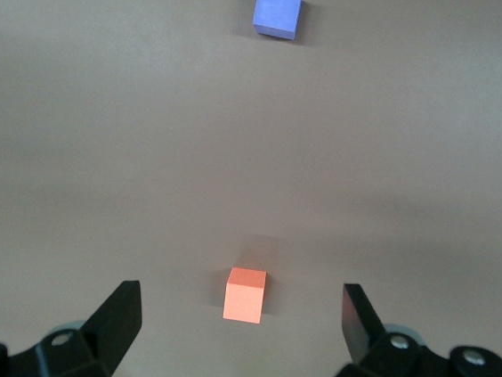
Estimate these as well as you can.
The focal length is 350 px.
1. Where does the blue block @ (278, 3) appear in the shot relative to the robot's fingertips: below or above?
above
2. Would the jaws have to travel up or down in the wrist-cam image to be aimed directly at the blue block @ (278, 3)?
up
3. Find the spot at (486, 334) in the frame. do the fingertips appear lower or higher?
higher
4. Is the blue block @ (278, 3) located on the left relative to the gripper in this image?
no
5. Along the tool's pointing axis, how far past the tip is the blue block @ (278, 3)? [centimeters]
34 cm
